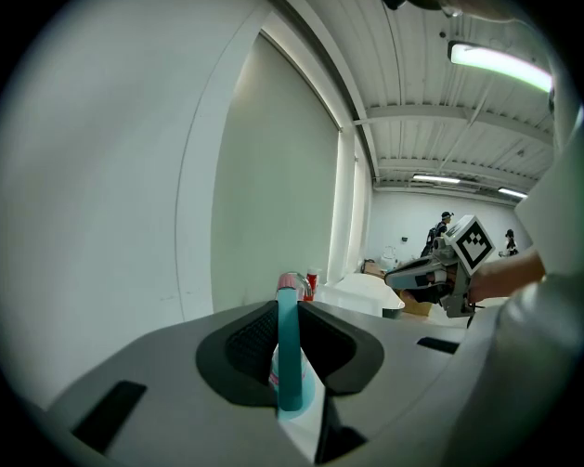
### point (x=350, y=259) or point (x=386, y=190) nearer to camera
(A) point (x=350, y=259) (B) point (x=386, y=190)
(A) point (x=350, y=259)

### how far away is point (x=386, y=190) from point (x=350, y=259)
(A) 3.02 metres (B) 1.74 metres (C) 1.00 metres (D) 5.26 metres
(A) 3.02 metres

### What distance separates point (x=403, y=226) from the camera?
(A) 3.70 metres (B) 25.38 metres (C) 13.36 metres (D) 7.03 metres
(A) 3.70 metres

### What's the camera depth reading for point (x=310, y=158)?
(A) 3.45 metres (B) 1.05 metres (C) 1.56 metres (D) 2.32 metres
(B) 1.05 metres

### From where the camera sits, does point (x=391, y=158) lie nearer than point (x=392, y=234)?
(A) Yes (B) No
(A) Yes

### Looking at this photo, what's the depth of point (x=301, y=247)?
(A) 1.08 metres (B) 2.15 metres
(A) 1.08 metres

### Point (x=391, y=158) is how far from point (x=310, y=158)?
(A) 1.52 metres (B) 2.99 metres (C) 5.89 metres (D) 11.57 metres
(B) 2.99 metres

